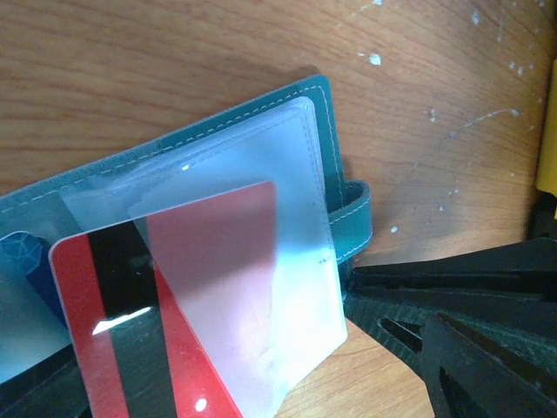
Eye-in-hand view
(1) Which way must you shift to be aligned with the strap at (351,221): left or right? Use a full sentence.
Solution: The strap at (351,221) lies to the gripper's right.
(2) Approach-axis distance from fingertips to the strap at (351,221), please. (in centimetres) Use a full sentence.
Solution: Only counting the approach direction, the strap at (351,221) is forward of the fingertip plane by 3.2 centimetres.
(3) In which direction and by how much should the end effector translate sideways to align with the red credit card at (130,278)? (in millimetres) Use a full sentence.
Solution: To line the gripper up with the red credit card at (130,278), it needs to move 32 millimetres to the left.
